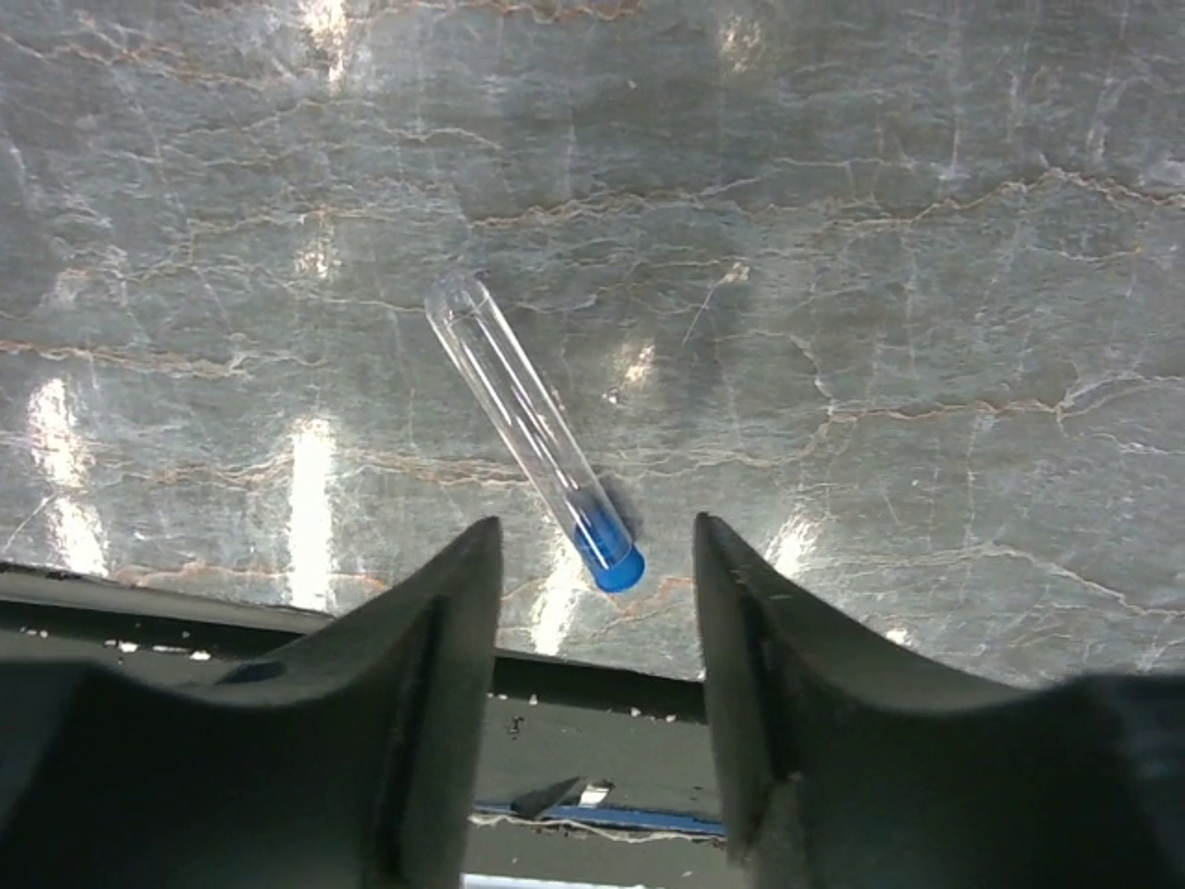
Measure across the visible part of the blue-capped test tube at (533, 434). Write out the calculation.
Actual size ~ 1.4 cm
Opposite edges: (509, 449), (562, 418)
Size in pixels = sqrt((562 - 509)**2 + (449 - 418)**2) = 61 px
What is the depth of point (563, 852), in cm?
27.5
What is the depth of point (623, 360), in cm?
15.1
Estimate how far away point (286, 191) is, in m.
0.127
